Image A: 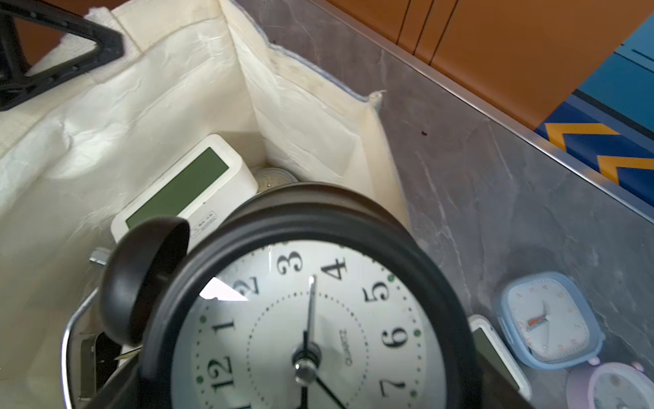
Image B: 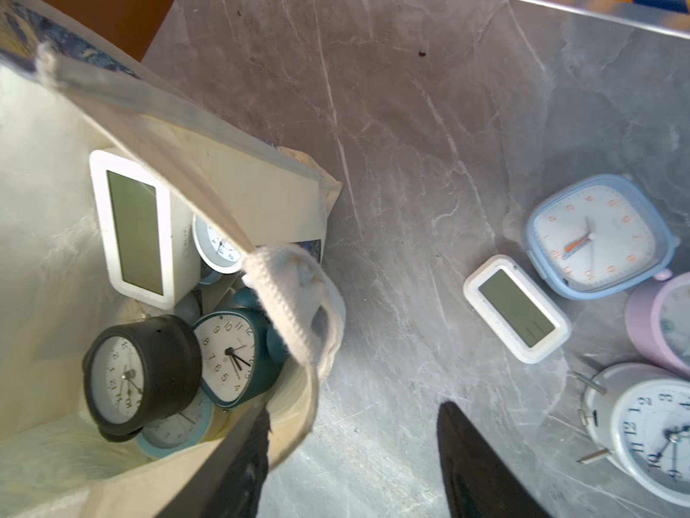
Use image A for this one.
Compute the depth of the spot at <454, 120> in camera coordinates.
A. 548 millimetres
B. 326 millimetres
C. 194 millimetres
A
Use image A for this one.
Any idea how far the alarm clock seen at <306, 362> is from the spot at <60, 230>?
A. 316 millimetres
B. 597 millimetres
A
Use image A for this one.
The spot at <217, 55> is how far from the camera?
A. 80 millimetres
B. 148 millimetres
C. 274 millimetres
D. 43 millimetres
C
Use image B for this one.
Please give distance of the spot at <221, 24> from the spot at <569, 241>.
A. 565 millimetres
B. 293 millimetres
A
